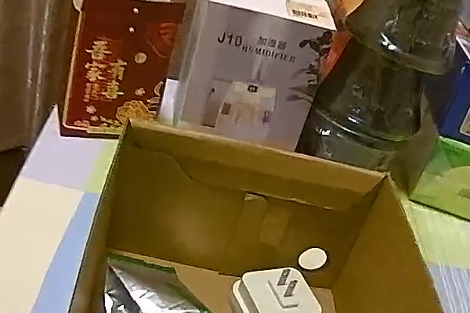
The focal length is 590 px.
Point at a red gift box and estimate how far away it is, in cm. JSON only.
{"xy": [124, 76], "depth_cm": 58.5}
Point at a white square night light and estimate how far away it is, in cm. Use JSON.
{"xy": [274, 308], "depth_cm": 44.0}
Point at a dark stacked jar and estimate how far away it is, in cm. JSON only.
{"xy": [391, 79], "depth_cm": 56.6}
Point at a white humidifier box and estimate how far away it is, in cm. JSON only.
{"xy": [251, 59], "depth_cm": 57.2}
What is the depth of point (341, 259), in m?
0.486
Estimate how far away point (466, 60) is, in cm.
56.2
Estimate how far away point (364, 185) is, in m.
0.438
